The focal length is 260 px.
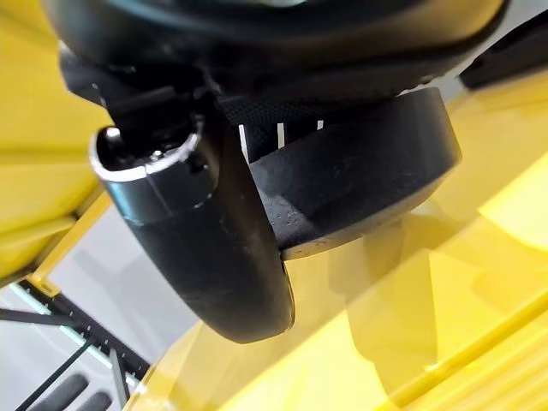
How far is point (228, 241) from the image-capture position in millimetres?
62

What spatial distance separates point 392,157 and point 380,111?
14 mm

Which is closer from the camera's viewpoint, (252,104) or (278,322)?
(252,104)

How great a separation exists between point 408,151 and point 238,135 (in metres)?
0.05

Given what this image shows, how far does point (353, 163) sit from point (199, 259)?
54 millimetres

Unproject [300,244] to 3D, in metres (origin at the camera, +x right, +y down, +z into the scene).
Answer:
(0.009, 0.010, 0.084)

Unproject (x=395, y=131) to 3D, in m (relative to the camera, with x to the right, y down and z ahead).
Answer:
(0.037, -0.025, 0.079)

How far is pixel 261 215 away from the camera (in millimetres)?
71

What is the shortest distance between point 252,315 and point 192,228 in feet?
0.12

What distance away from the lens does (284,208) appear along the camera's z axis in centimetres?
8.6

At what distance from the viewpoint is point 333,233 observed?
82 mm

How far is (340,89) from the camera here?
5.7 centimetres

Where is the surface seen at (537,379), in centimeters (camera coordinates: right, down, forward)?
(10.3, 6.4, 9.7)

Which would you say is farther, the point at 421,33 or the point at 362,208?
the point at 362,208

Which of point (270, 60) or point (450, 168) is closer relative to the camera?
point (270, 60)

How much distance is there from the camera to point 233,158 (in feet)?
0.21

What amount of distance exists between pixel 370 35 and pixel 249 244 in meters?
0.05

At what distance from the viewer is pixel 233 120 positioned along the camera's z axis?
0.07 m

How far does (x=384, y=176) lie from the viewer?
7.9 centimetres

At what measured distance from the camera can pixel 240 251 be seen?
0.07 metres

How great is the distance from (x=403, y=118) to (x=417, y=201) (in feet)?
0.09
